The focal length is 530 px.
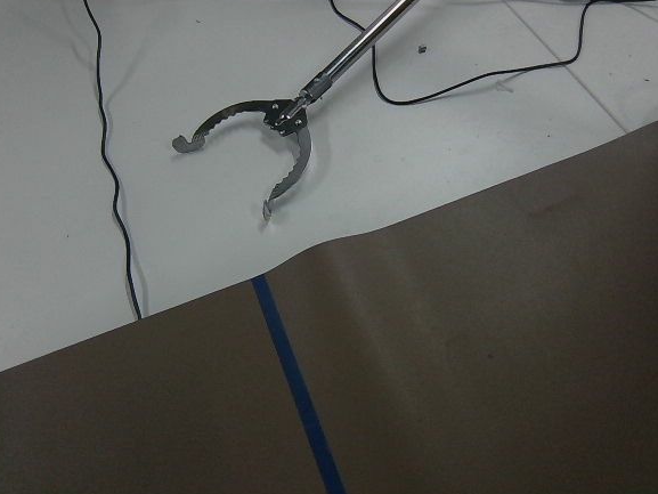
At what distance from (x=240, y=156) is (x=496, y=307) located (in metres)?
0.332

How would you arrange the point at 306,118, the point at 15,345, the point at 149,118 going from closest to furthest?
the point at 15,345 → the point at 306,118 → the point at 149,118

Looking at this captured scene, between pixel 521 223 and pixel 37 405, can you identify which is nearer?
pixel 37 405

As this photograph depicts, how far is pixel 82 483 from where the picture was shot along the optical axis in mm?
317

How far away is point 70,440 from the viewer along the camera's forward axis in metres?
0.331

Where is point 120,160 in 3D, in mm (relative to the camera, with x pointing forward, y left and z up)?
(585, 229, 95)

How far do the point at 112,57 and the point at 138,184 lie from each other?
216mm

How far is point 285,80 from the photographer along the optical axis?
0.630 meters

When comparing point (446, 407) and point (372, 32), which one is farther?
point (372, 32)

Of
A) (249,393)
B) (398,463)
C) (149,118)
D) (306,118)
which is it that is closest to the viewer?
(398,463)

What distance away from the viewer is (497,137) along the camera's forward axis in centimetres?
56.1

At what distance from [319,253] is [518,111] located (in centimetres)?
32.7

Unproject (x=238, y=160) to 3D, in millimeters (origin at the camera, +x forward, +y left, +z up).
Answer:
(571, 97, 93)

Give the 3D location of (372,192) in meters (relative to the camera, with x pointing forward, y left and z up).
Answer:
(0.536, -0.044, 0.055)

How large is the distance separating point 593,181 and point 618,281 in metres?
0.083

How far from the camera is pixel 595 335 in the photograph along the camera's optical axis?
33.8 centimetres

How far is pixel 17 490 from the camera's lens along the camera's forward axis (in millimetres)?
318

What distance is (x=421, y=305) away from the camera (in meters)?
0.358

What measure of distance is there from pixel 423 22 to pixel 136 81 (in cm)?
36.2

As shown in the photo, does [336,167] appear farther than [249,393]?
Yes

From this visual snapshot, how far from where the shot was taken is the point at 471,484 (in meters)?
0.300

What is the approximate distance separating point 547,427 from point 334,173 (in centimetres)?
32.6

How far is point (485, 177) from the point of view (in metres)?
0.536
